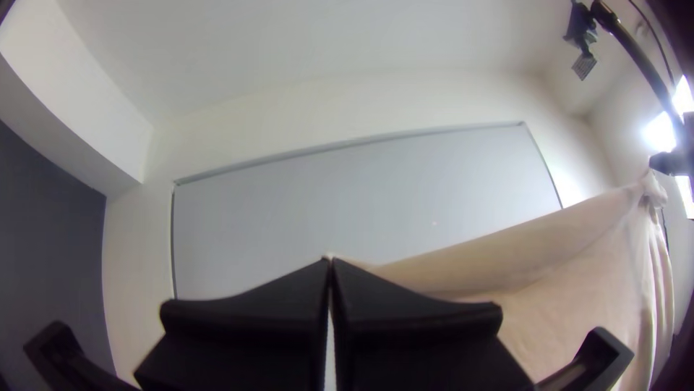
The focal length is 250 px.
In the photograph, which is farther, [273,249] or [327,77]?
[327,77]

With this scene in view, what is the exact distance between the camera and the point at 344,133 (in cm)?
104.3

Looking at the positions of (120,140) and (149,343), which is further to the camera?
(120,140)

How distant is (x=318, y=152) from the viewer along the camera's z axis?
1025mm

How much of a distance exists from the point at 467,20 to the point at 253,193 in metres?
1.298

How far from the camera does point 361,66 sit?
1.101 metres

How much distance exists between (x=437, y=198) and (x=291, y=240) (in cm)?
58.6

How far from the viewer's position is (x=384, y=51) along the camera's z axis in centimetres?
102.2

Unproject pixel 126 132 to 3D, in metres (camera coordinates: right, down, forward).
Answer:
(-1.080, -0.364, 0.967)

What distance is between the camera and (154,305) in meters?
0.836

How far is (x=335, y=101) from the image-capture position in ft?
3.644

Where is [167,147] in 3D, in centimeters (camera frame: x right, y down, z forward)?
(-87.1, -28.5, 111.5)

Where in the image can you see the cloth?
[564, 267]

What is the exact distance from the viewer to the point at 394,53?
103.8cm

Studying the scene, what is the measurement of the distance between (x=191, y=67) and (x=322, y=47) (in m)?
0.618

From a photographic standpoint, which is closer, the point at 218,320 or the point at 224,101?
the point at 218,320

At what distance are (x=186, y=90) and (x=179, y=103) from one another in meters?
0.102

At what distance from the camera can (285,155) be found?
1.025 meters
